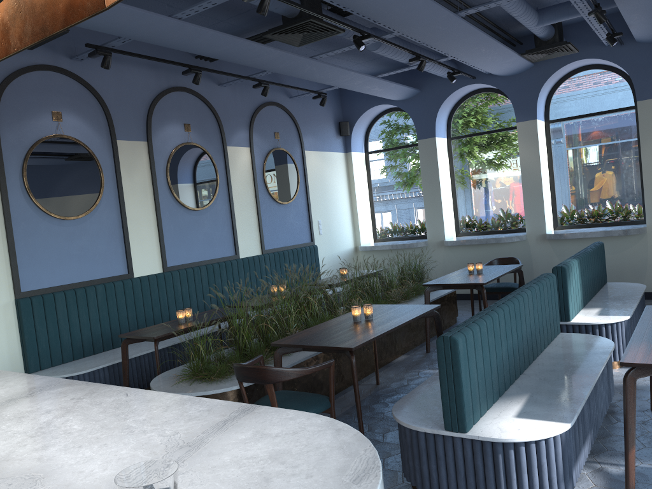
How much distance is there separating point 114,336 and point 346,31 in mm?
4137

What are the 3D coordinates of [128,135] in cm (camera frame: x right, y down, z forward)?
(-222, -122, 634)

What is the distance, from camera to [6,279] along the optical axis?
203 inches

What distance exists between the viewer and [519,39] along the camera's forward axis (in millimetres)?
8296

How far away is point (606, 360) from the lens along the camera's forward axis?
380 centimetres

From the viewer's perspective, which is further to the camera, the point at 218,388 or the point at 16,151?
the point at 16,151

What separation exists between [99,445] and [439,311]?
5.95m

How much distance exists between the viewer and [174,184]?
683cm

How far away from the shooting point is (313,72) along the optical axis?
7011 millimetres

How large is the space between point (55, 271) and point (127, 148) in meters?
1.61

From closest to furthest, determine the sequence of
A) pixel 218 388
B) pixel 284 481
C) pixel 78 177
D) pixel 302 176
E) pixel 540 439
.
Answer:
1. pixel 284 481
2. pixel 540 439
3. pixel 218 388
4. pixel 78 177
5. pixel 302 176

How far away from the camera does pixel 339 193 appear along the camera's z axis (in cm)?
988

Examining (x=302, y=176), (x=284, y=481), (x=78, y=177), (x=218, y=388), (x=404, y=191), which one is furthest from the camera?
(x=404, y=191)

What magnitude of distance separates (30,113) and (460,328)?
464 centimetres

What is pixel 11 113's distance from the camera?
529 cm

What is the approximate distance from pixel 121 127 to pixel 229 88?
193 cm

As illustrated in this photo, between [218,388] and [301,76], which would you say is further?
[301,76]

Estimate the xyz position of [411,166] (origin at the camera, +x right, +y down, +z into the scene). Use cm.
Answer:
(152, -138, 1001)

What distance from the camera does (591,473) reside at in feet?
10.5

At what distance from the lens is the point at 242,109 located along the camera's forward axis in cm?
793

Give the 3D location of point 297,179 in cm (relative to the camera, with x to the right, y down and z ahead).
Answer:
(-45, -102, 888)

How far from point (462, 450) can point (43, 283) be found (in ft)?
14.2
